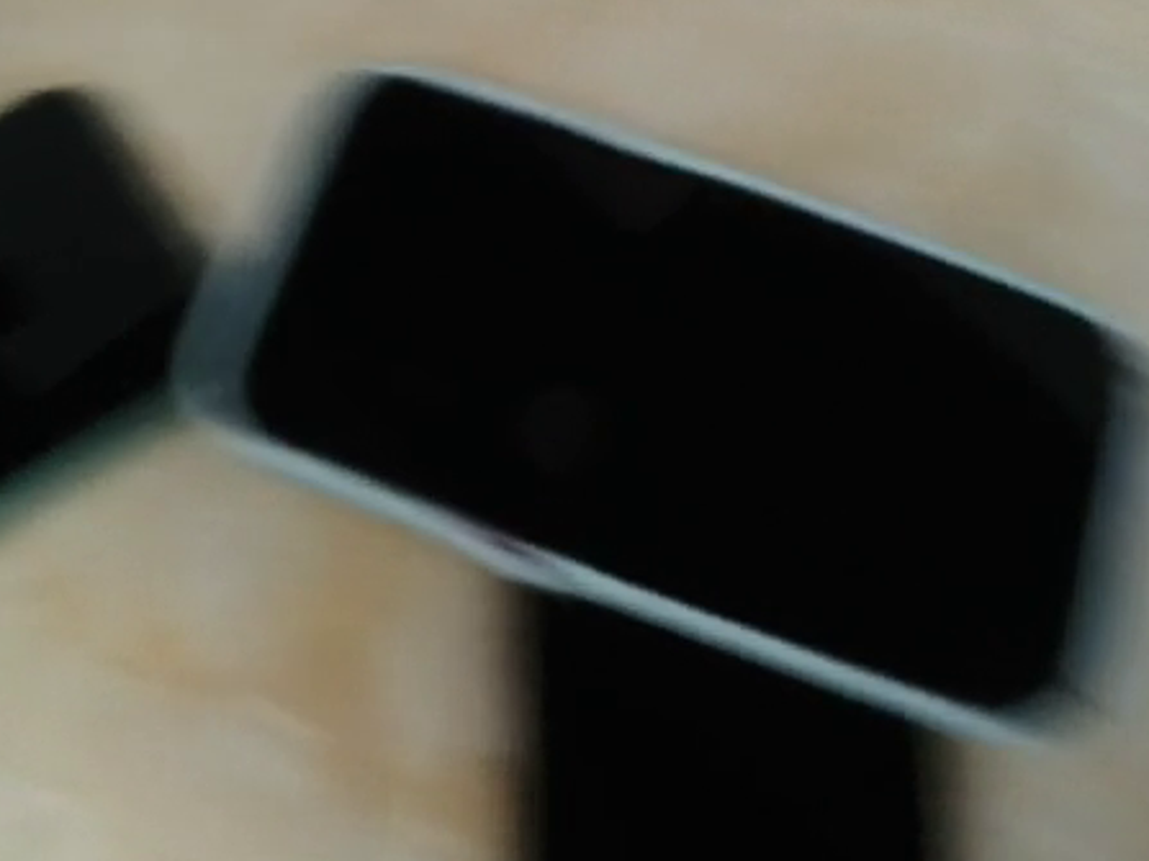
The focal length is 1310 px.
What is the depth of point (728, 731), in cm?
19.9
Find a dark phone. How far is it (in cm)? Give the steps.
Position in the image: (782, 417)
Endpoints: (297, 238), (1088, 531)
Apparent size = √((1088 - 297)² + (531 - 238)²) = 844 px
Real size ≈ 13.8 cm
Depth = focal length · real size / apparent size = 1310 · 13.8 / 844 = 21.4 cm
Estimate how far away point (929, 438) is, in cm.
20.7
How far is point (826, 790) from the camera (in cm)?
19.8
